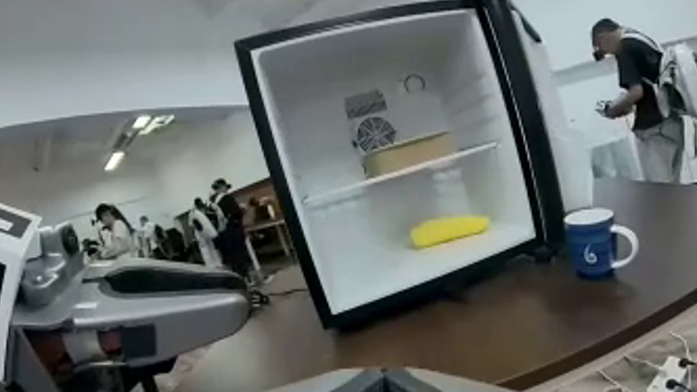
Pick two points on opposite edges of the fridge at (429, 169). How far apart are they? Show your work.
True size ≈ 47.4 cm
Endpoints: (377, 11), (467, 282)
Size in the image = √((467 − 377)² + (282 − 11)²) = 286 px
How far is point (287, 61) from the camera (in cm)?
49.5
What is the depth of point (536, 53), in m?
0.706
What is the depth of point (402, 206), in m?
0.720
